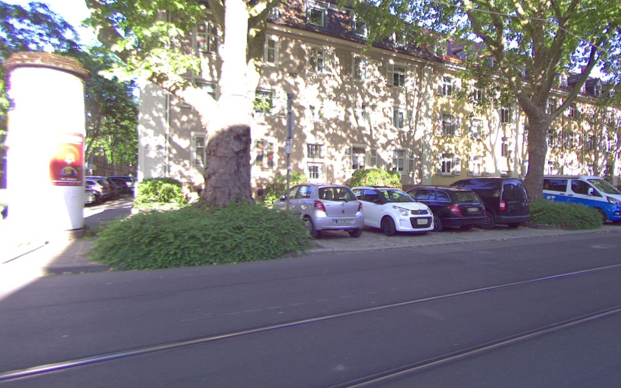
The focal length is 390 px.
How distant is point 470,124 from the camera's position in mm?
31138

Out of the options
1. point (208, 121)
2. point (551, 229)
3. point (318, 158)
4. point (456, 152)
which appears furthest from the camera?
point (456, 152)

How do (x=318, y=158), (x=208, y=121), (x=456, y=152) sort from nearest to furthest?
1. (x=208, y=121)
2. (x=318, y=158)
3. (x=456, y=152)

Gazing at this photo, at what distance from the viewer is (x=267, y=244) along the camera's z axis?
27.7ft

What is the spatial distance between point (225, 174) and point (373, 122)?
18.0 metres

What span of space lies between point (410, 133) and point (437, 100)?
154 inches

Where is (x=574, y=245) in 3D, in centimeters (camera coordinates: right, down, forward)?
(674, 126, 968)

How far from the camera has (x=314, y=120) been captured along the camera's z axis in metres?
24.3

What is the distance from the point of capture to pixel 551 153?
36220mm

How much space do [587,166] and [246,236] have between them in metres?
43.5

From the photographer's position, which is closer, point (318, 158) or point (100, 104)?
point (318, 158)

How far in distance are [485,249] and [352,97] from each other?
18002 millimetres

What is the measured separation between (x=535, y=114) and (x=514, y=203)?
486 centimetres

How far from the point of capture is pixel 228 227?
28.6 ft

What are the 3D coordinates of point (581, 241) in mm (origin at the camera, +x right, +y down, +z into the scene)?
(7378, 1259, 10318)

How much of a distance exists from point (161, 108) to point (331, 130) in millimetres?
9996

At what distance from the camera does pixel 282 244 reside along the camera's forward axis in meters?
8.57

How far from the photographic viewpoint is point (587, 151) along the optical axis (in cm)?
3908

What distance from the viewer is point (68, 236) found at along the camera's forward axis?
9.53 m

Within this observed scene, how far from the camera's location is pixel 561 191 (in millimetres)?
17331

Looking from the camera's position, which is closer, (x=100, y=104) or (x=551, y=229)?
(x=551, y=229)

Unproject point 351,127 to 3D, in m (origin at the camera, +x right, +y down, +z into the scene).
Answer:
(2.69, -4.20, 25.65)

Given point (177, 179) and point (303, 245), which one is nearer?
point (303, 245)
